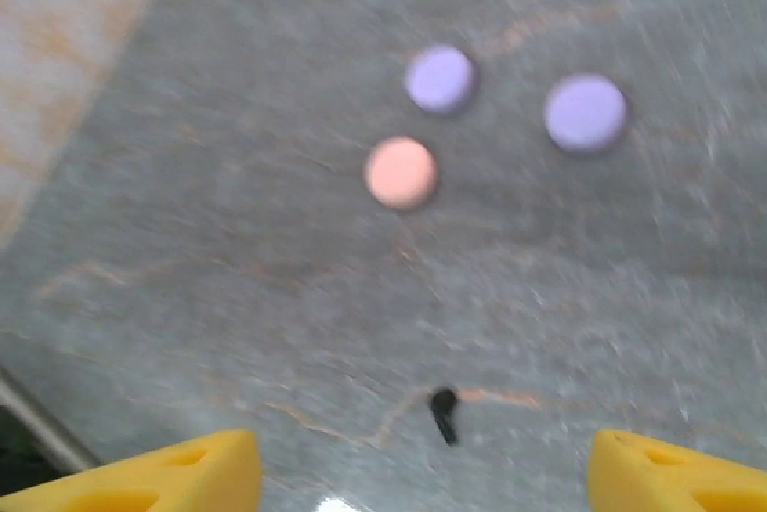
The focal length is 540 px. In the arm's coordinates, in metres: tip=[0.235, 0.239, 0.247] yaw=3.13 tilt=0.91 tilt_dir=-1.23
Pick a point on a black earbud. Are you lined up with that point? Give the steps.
Black earbud: at (445, 414)
Spot straight below the gripper: (595, 462)
Error right in the image: about -0.082 m
Error up in the image: about 0.028 m
Image right, in the arm's axes = (cos(yaw), sin(yaw)) = (cos(3.13), sin(3.13)) = (-1.000, 0.012)
Image up, in the arm's axes = (-sin(yaw), cos(yaw)) = (-0.012, -1.000)
Move = error right * image right + error up * image up = -0.082 * (-1.000, 0.012) + 0.028 * (-0.012, -1.000) = (0.082, -0.029) m
New position = tip + move = (0.235, 0.239) + (0.082, -0.029) = (0.317, 0.210) m
Distance to move = sqrt(0.082^2 + (-0.029)^2) = 0.087 m
Lined up (within 0.02 m)? 0.087 >= 0.02, so no
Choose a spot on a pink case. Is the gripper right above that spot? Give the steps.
Pink case: at (400, 173)
Spot straight below the gripper: (595, 462)
Error right in the image: about -0.105 m
Error up in the image: about 0.186 m
Image right, in the arm's axes = (cos(yaw), sin(yaw)) = (cos(3.13), sin(3.13)) = (-1.000, 0.012)
Image up, in the arm's axes = (-sin(yaw), cos(yaw)) = (-0.012, -1.000)
Move = error right * image right + error up * image up = -0.105 * (-1.000, 0.012) + 0.186 * (-0.012, -1.000) = (0.103, -0.187) m
New position = tip + move = (0.235, 0.239) + (0.103, -0.187) = (0.338, 0.052) m
Distance to move = sqrt(0.103^2 + (-0.187)^2) = 0.213 m
Lined up (within 0.02 m)? 0.213 >= 0.02, so no
